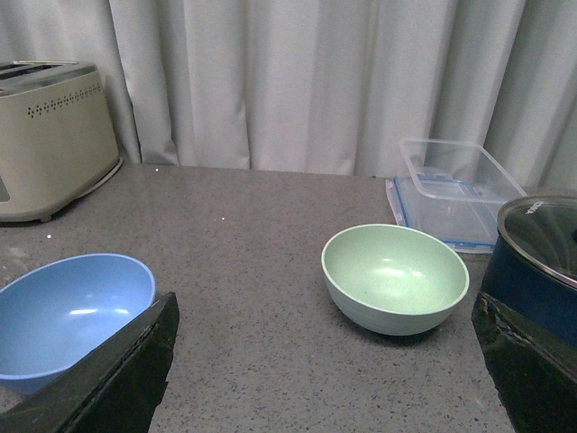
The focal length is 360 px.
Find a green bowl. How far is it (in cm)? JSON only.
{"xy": [395, 280], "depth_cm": 39.4}
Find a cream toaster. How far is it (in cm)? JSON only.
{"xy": [59, 148], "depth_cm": 52.1}
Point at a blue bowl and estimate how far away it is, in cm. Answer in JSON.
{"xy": [60, 310], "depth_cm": 34.5}
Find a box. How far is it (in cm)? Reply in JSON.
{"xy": [449, 188], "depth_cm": 61.8}
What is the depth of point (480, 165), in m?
0.598
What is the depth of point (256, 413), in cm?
27.1
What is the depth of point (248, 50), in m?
0.580
